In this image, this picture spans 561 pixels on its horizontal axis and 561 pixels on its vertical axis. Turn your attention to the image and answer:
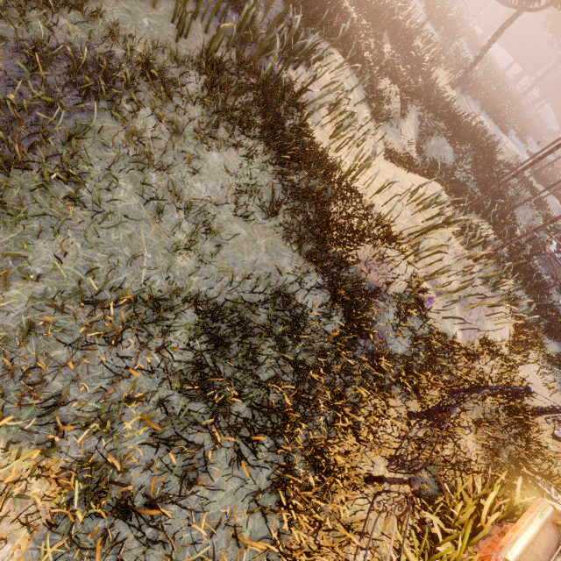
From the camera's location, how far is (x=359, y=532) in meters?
4.61

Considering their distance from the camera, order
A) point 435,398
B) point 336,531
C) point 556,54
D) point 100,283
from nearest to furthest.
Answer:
point 100,283 < point 336,531 < point 435,398 < point 556,54

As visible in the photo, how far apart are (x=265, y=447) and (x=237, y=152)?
5693mm

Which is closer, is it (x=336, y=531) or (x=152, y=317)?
(x=152, y=317)

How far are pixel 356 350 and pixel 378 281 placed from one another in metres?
1.91

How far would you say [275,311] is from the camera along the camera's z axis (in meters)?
5.34

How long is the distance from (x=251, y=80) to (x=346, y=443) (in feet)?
29.3

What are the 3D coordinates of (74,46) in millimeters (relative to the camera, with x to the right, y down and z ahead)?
(-3246, -3703, 4430)

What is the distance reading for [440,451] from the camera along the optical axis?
275 inches

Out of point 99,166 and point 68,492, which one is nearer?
point 68,492

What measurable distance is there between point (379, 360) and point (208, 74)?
7613 millimetres

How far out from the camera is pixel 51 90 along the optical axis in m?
4.11

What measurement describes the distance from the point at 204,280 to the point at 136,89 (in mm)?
3668

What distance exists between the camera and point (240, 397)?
3.96 metres

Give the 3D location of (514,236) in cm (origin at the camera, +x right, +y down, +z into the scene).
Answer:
(1499, -284, 1800)

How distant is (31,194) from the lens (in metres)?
3.39

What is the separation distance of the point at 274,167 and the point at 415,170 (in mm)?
10337

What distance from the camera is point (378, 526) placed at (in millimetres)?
5316

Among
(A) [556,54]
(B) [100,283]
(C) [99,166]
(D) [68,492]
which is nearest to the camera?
(D) [68,492]

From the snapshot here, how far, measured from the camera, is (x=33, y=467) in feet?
7.23

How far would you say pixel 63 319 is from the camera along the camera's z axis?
3102 mm

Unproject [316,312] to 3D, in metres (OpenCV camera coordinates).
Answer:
(0.77, 0.68, 5.96)
